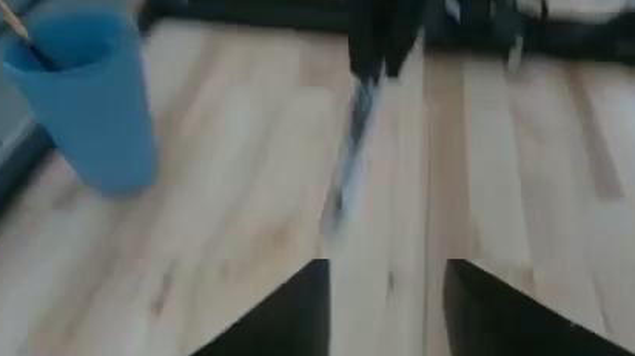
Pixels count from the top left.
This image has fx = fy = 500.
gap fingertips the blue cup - 0.28m.
